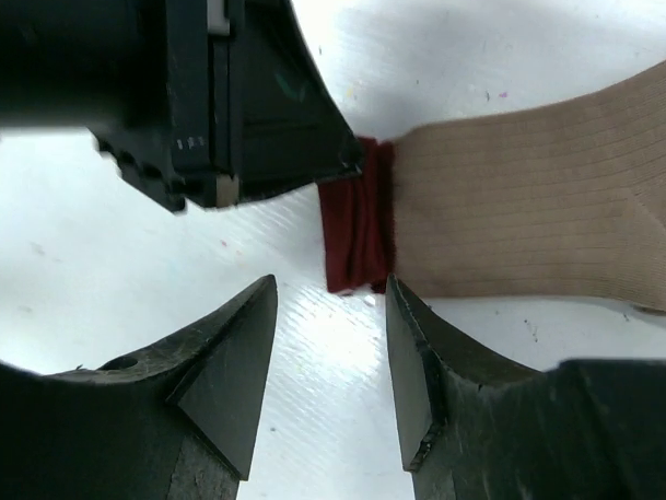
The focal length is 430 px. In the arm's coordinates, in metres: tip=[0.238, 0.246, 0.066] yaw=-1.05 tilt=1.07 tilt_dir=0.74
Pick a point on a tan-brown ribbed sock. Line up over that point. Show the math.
Tan-brown ribbed sock: pixel (558, 199)
Spot straight below the gripper: (380, 292)
Error right in the picture ≈ 0.078 m
Error up in the picture ≈ 0.038 m
Picture right, in the arm's axes = (cos(yaw), sin(yaw)) = (cos(-1.05), sin(-1.05)) = (0.498, -0.867)
Picture up, in the arm's axes = (-sin(yaw), cos(yaw)) = (0.867, 0.498)
Move = error right · picture right + error up · picture up = 0.078 · (0.498, -0.867) + 0.038 · (0.867, 0.498) = (0.072, -0.049) m
Goal = tip + move = (0.238, 0.246) + (0.072, -0.049) = (0.310, 0.197) m
Distance to move = √(0.072² + (-0.049)²) = 0.087 m
Lined up already (within 0.02 m)? 0.087 ≥ 0.02, so no
